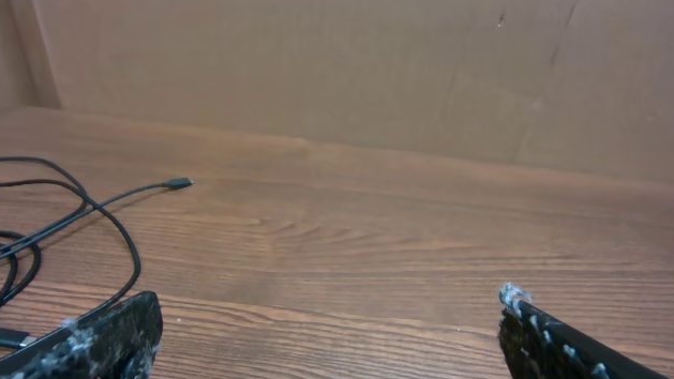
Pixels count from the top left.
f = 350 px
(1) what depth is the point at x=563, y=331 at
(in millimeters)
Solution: Roughly 73 millimeters
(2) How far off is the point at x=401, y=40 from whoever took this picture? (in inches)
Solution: Roughly 21.0 inches
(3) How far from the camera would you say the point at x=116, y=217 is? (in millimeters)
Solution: Roughly 376 millimeters
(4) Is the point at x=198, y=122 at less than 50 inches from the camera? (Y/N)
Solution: Y
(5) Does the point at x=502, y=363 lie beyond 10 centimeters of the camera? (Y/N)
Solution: Y
